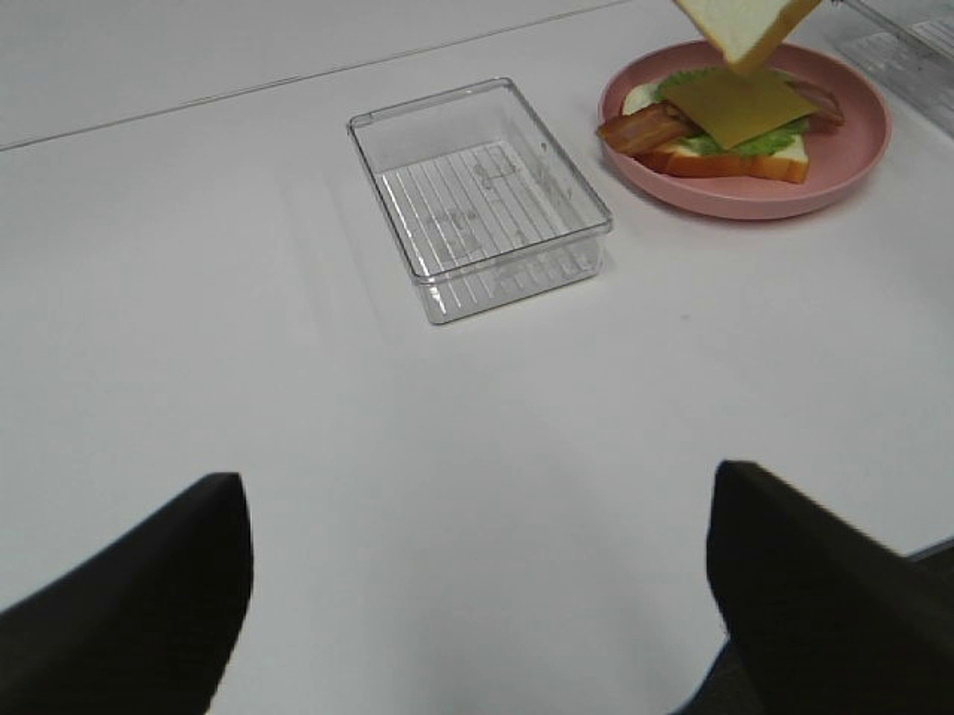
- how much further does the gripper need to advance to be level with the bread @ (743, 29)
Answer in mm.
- 383 millimeters.
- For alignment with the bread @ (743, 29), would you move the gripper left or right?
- Right.
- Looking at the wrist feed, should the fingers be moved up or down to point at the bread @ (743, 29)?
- Up.
